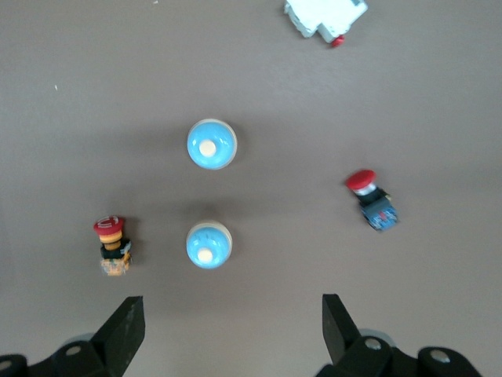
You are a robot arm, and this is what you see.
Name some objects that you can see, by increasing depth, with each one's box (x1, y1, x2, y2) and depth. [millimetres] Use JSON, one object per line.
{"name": "blue round button", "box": [187, 119, 237, 170], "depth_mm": 362}
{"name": "small bottle with red cap", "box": [345, 170, 398, 231], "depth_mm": 390}
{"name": "blue round button", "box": [187, 221, 232, 269], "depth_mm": 400}
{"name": "small bottle with red cap", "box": [93, 215, 131, 276], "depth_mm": 420}

